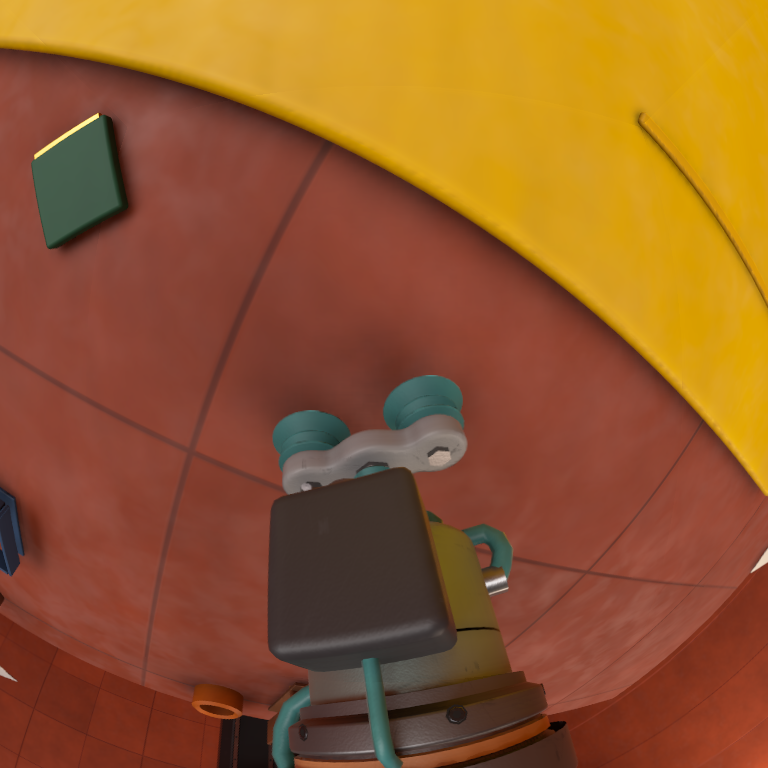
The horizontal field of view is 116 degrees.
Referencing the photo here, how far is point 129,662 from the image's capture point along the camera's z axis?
242mm

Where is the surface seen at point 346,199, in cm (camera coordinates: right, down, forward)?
(-1.5, -7.2, 13.6)

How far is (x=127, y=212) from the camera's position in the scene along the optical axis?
12.2 centimetres

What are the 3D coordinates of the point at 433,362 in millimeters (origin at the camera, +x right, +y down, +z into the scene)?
(22, -9, 167)

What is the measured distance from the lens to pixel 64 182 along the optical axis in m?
0.104

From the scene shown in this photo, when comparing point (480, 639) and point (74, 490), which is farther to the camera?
point (74, 490)

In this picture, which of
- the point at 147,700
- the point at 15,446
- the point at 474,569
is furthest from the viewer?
the point at 147,700

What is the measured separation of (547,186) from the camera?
0.412 ft

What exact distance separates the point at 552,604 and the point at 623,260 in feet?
0.905

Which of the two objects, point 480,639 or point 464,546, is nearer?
point 480,639

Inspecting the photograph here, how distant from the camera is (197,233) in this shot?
0.432ft

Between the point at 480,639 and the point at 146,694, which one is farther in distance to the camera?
the point at 146,694

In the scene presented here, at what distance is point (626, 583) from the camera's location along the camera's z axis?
28.0 cm

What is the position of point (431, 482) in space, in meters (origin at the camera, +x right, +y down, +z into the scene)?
(0.025, 0.051, 0.192)

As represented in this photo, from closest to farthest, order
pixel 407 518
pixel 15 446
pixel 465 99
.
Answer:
pixel 407 518 → pixel 465 99 → pixel 15 446

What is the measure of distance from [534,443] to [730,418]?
17.2 centimetres

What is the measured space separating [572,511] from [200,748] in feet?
7.519

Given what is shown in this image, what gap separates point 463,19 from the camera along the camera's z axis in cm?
9.5

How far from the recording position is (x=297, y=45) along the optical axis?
94 mm

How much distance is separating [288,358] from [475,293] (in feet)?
0.277

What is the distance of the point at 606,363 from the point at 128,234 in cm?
23.9

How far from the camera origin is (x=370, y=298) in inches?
6.00

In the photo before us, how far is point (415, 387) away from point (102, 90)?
192 millimetres
